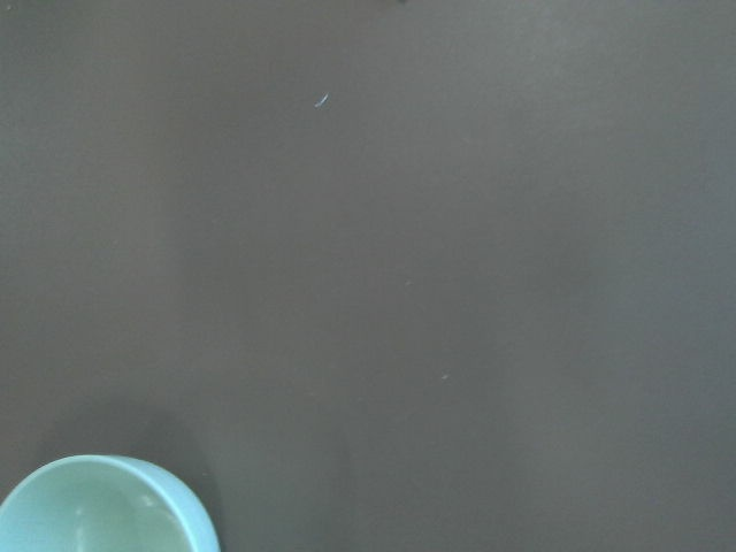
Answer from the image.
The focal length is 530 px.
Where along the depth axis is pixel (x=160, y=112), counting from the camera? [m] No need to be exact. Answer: 0.36 meters
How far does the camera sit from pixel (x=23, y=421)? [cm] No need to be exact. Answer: 35 centimeters
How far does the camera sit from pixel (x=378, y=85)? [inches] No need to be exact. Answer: 13 inches
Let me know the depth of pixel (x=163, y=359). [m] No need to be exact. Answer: 0.33 meters
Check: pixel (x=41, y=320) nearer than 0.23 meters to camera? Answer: no
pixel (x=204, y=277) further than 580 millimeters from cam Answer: no
